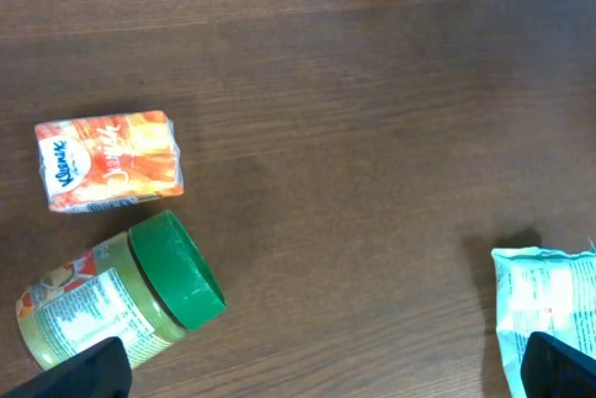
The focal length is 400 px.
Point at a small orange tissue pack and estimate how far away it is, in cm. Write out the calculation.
Location: (110, 154)
Opposite edges: (40, 170), (178, 152)
Span in pixels = sqrt((178 - 40)^2 + (170 - 152)^2) = 139 px
Actual span ≈ 7.9 cm
Depth = focal length * actual span / span in pixels = 400 * 7.9 / 139 = 22.7 cm
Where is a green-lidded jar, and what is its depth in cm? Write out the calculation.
Location: (134, 291)
Opposite edges: (86, 251), (146, 359)
Span in pixels = sqrt((146 - 86)^2 + (359 - 251)^2) = 124 px
Actual span ≈ 6.2 cm
Depth = focal length * actual span / span in pixels = 400 * 6.2 / 124 = 20.0 cm
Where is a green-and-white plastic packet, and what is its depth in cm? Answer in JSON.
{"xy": [555, 302], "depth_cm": 26.3}
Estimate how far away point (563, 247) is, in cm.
30.8
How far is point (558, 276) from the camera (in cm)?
26.1
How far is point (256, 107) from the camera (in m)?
0.29
